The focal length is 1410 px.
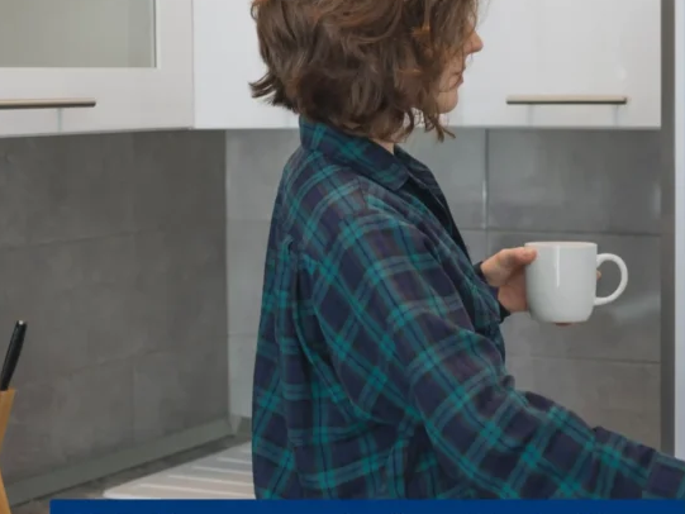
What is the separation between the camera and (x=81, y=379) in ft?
7.30

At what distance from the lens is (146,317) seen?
2360mm

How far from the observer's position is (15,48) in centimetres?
168

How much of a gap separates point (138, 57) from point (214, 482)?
687mm

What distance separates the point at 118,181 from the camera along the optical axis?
2.28 m

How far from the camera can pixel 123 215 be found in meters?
2.30

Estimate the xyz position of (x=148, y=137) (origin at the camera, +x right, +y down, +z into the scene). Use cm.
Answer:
(-32, -20, 234)

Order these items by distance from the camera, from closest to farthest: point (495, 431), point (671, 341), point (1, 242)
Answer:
point (495, 431) < point (671, 341) < point (1, 242)

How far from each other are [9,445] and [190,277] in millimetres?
485

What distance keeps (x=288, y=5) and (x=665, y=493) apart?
0.57 metres

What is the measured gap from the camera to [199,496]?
210 centimetres

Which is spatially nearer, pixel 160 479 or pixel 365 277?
pixel 365 277

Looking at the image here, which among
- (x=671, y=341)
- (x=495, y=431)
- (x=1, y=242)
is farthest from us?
(x=1, y=242)

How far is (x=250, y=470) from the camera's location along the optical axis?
2.27m

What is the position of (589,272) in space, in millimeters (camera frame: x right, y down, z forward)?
(270, 17, 1544)

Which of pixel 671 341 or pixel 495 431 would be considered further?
pixel 671 341

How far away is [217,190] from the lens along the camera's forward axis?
2.51 m

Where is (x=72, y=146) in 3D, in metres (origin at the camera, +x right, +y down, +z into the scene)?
(-0.42, -0.17, 2.19)

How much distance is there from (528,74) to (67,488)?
0.95 metres

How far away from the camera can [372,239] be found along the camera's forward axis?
1253mm

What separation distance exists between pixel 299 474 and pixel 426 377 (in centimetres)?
25

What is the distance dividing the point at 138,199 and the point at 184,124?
0.42 meters

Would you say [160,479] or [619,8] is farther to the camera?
[160,479]
